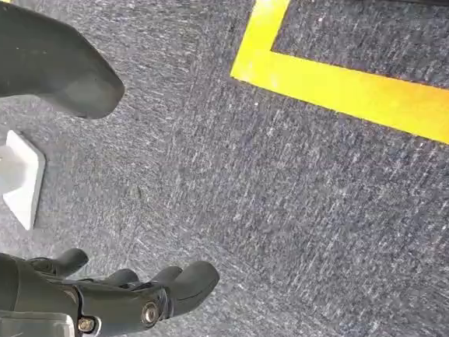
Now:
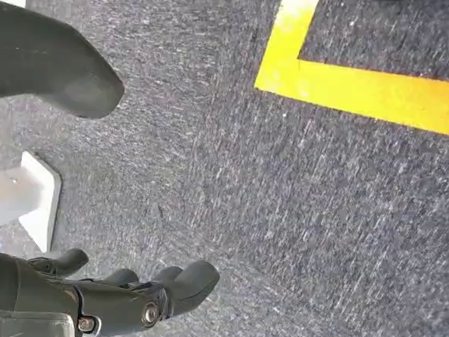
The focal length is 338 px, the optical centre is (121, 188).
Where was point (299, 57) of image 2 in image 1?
[272, 49]
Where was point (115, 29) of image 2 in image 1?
[101, 11]
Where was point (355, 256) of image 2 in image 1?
[311, 237]
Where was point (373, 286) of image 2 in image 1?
[325, 264]
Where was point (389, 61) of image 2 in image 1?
[350, 58]
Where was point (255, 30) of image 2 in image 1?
[233, 21]
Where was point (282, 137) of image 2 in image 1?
[253, 125]
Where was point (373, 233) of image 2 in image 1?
[328, 216]
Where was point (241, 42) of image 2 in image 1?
[220, 31]
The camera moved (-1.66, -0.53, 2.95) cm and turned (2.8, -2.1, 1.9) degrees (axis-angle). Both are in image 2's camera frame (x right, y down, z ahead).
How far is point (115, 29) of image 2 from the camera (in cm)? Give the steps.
Match in image 1: (101, 11)
Lens distortion: small
Without the rotation = (101, 11) rotated by (-2.8, 2.1, -1.9) degrees = (108, 32)
Parallax in x = 108 - 115 = -7 px, too small to triangulate
Estimated depth ~ 81.6 cm
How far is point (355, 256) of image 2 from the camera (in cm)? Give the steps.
Match in image 1: (311, 237)
Lens distortion: small
Without the rotation = (311, 237) rotated by (-2.8, 2.1, -1.9) degrees = (331, 249)
Parallax in x = 331 - 355 = -24 px
Pixels from centre = 331 - 121 = 210 px
Depth = (focal length * move right - pixels from centre * move ahead) / parallax = (338 * (-1.66) - 210 * 2.95) / (-24) = (-561.08 - 619.5) / (-24) = -1180.58 / (-24) = 49.2 cm
